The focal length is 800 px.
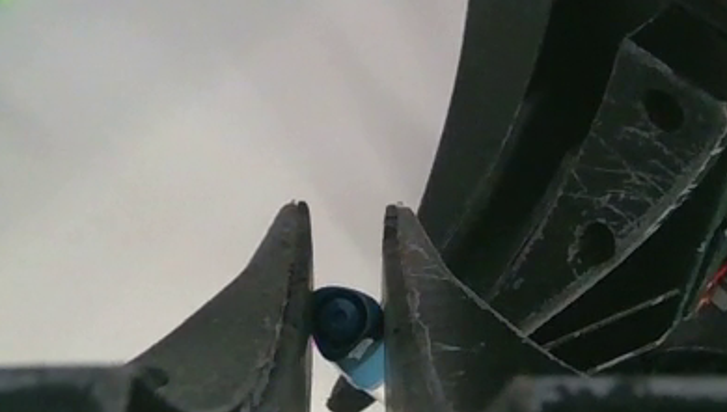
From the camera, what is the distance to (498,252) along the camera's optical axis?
0.580ft

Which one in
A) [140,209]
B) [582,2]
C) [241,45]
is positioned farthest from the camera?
[241,45]

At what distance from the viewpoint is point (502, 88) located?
0.516 feet

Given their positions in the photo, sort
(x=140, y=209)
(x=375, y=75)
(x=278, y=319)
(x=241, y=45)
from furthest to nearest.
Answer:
(x=375, y=75) > (x=241, y=45) > (x=140, y=209) > (x=278, y=319)

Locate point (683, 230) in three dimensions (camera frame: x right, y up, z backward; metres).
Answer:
(0.058, -0.004, -0.145)

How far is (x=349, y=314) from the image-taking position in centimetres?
13.7

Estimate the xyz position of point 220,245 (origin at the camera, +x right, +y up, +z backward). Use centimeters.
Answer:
(-6.6, -1.8, -37.8)

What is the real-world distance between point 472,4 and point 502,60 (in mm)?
12

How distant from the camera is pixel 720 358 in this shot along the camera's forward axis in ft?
1.214

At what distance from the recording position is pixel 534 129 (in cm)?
16.0

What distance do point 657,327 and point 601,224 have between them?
0.030 metres

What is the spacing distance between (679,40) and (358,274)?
30.2 centimetres

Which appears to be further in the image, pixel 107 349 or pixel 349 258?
pixel 349 258

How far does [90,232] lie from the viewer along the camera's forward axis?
345 mm

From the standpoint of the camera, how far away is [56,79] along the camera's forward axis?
34.8 cm

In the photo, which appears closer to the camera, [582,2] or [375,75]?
[582,2]

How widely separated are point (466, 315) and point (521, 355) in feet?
0.042

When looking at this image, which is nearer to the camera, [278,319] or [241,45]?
[278,319]

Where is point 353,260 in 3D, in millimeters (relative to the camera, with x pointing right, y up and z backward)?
(-5, -27, -418)

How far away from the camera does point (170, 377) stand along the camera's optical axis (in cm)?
7.6

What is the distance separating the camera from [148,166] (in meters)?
0.364

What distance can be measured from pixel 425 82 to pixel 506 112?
318 millimetres
